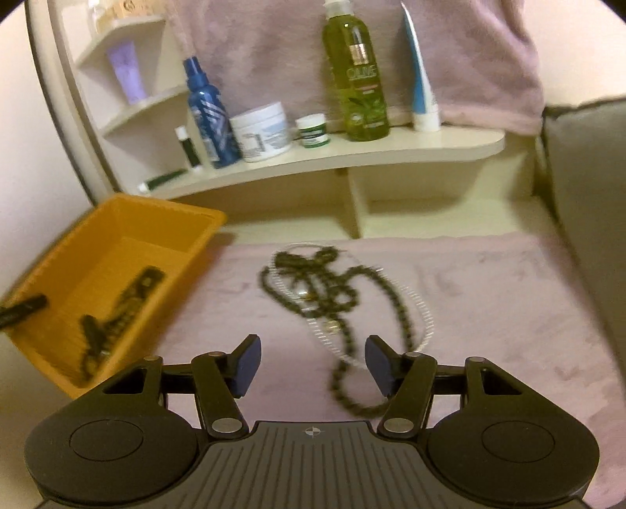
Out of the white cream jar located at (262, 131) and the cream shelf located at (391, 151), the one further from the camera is the white cream jar.
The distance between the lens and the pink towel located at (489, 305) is 20.2 centimetres.
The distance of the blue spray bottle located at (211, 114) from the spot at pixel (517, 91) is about 35.3 centimetres.
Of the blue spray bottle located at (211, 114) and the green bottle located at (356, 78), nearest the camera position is the green bottle.
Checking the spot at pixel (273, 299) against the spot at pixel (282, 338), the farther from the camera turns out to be the spot at pixel (273, 299).
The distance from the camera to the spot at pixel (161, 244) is 39.1 centimetres.
